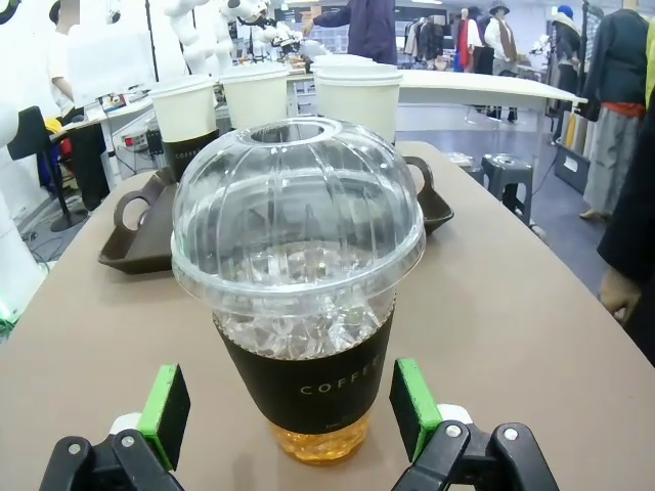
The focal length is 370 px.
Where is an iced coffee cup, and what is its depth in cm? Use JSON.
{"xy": [299, 234], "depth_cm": 10.1}
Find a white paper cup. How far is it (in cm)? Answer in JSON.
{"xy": [256, 87], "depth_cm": 40.4}
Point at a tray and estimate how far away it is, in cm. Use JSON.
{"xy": [133, 246], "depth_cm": 40.5}
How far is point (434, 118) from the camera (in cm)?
435.0
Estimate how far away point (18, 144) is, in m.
1.973
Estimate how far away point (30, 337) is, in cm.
28.1
